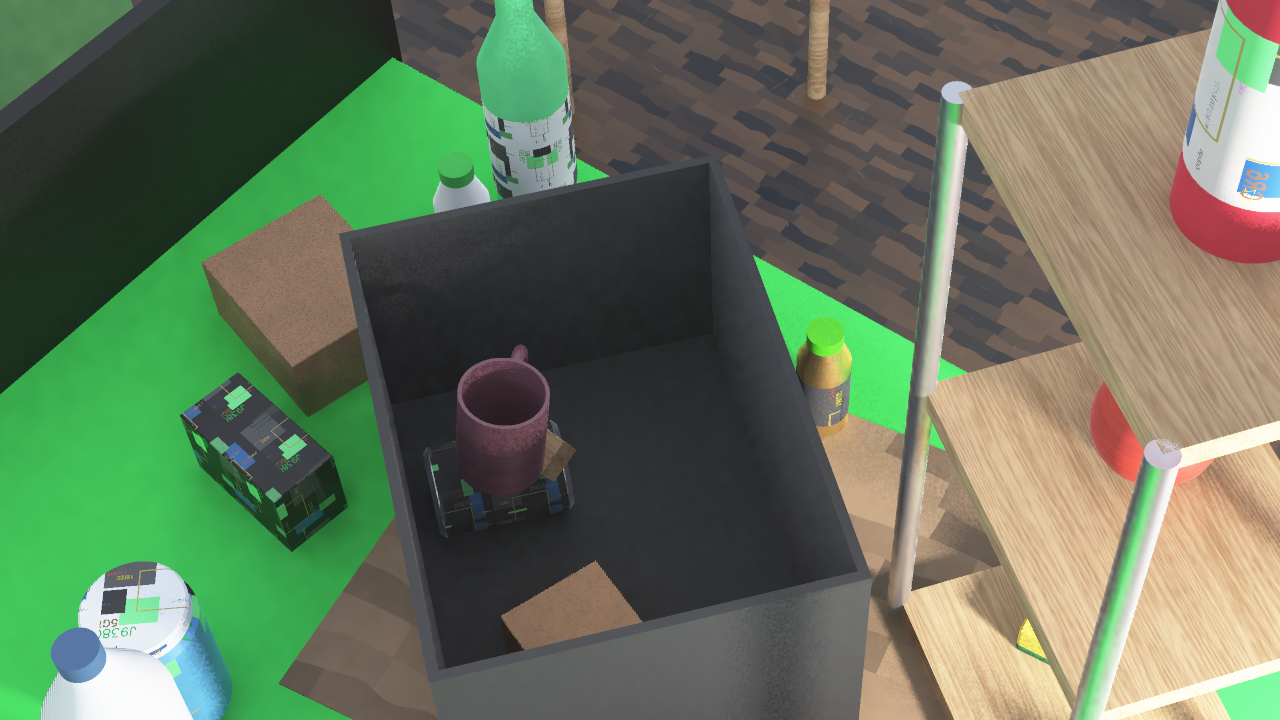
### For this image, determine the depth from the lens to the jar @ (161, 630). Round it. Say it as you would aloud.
one hundred forty-one centimetres

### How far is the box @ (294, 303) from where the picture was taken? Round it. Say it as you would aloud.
one hundred sixty-seven centimetres

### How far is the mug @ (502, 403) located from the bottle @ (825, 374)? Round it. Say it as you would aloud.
twenty-seven centimetres

